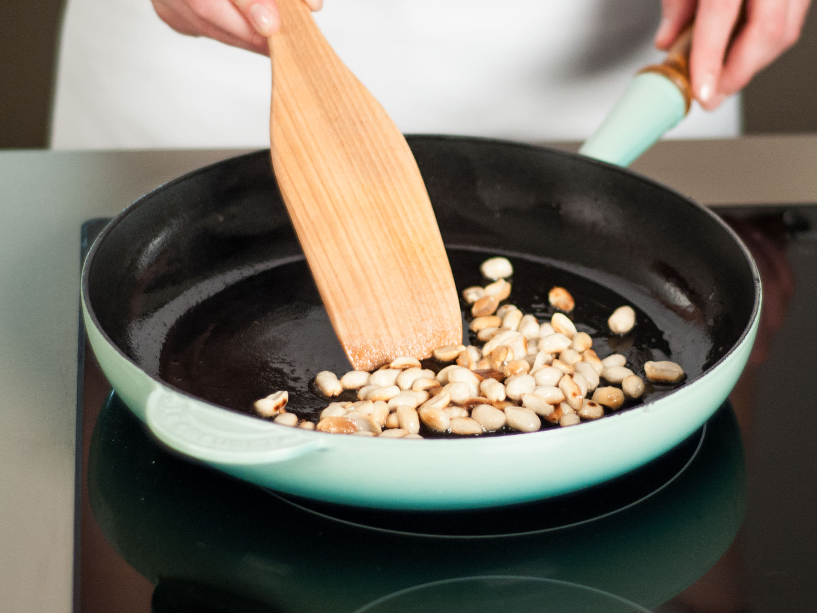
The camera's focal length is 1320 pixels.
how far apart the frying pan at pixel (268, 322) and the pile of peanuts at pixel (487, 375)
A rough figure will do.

98 mm

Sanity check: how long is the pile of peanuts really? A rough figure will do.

165 mm

